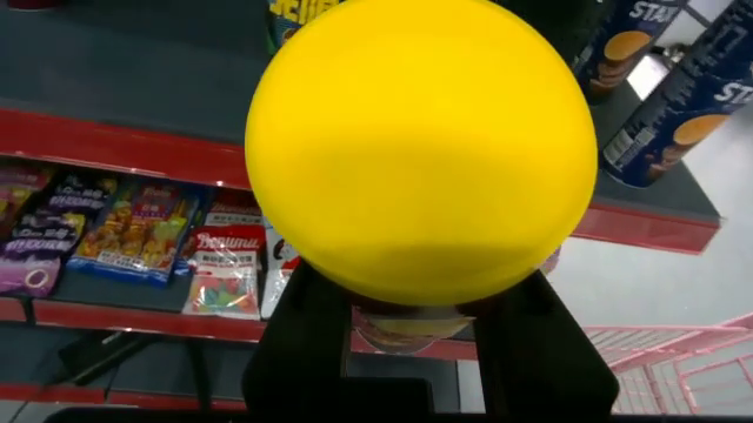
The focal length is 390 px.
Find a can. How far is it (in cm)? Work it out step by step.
Location: (704, 89)
Edge pixels: (668, 76), (721, 122)
Span in pixels = √((721 - 668)² + (122 - 76)²) = 70 px
Physical span ≈ 6.4 cm
Distance from the camera = focal length × physical span / span in pixels = 390 × 6.4 / 70 = 35.7 cm
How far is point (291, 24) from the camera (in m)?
0.279
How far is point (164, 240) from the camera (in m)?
0.694
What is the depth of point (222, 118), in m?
0.370
